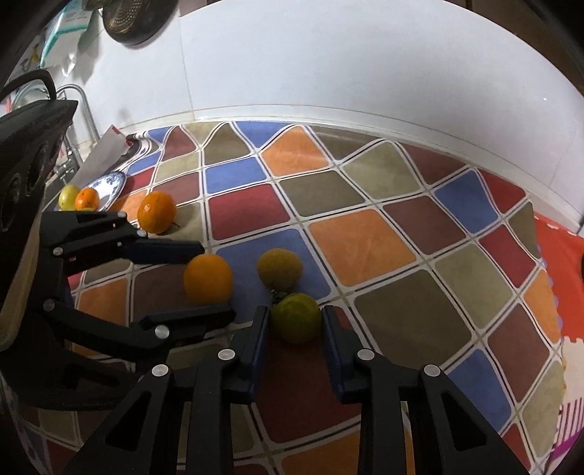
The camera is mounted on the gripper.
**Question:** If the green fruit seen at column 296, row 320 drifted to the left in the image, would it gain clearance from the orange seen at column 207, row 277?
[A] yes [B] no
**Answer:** B

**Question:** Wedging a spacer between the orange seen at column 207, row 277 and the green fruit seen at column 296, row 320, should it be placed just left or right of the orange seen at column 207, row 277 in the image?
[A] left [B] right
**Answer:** B

